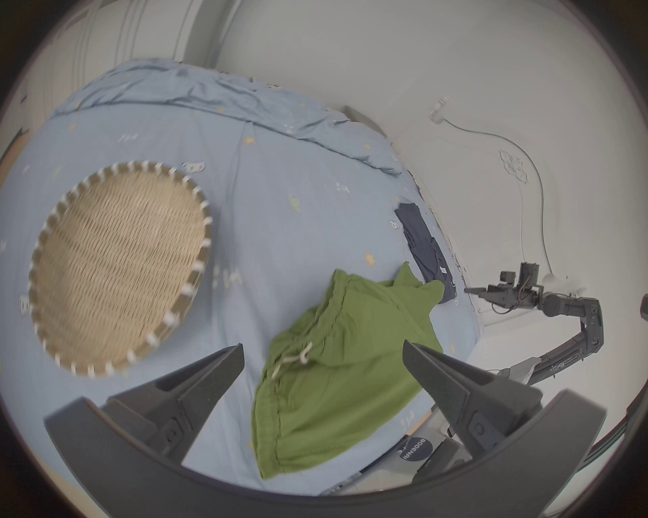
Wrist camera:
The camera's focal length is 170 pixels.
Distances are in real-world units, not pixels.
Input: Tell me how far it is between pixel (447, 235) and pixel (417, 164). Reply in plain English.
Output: It comes to 0.553 meters.
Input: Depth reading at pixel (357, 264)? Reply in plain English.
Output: 0.403 meters or so.
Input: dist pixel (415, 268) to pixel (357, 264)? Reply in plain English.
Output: Roughly 0.271 meters in a straight line.
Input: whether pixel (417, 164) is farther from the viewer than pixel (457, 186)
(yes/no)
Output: Yes
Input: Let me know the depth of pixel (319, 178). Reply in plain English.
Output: 0.477 meters, roughly.
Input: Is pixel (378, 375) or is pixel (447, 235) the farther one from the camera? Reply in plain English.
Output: pixel (447, 235)
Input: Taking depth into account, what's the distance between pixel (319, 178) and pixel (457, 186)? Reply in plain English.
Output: Roughly 0.885 meters in a straight line.
